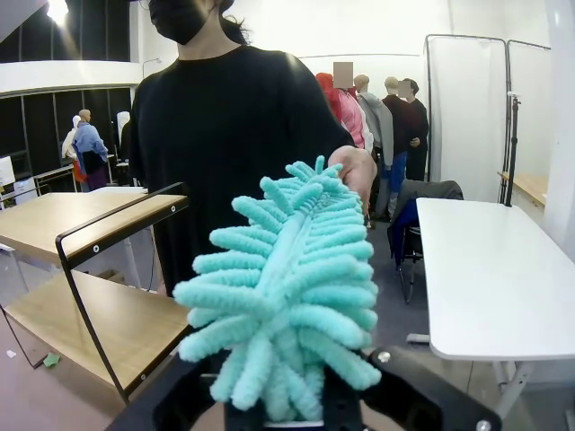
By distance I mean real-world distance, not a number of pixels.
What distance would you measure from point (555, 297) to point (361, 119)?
1.94 meters

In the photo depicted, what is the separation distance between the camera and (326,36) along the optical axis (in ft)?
16.71

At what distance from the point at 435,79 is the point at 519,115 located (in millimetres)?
1060

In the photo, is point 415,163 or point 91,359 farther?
point 415,163

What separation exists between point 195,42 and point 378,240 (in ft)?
9.08

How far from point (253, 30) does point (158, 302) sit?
20.327ft

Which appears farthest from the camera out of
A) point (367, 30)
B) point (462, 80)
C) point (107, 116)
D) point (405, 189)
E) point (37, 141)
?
point (107, 116)

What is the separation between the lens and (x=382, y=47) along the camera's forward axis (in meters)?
4.94

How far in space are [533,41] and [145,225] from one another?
5.83 metres

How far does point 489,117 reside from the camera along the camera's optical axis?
9.701 ft

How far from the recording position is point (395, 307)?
6.799 feet

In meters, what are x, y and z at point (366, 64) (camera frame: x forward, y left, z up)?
(5.101, -1.384, 2.826)

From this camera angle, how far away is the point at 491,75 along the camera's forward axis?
2806mm

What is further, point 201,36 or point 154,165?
point 154,165

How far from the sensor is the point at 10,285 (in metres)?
2.56

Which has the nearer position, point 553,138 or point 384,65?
point 553,138

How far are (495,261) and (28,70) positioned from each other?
8057 mm

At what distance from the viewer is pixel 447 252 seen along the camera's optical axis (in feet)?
3.14

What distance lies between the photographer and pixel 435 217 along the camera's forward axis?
1268mm

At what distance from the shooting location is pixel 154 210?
357 mm

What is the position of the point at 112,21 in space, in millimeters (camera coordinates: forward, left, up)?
(6211, 4450, 5192)

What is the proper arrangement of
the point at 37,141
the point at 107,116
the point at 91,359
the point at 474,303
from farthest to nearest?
the point at 107,116
the point at 37,141
the point at 474,303
the point at 91,359

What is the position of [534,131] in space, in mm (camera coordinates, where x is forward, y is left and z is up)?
(2710, -2708, 1024)
